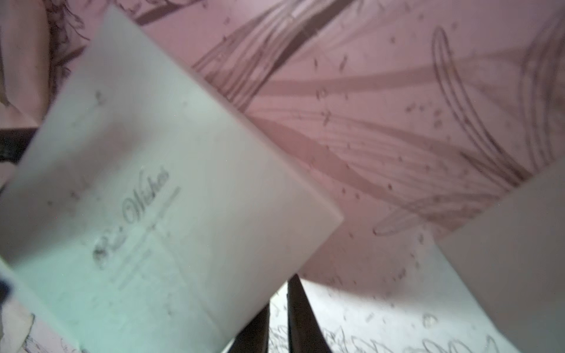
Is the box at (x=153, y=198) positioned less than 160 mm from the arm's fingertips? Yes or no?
Yes.
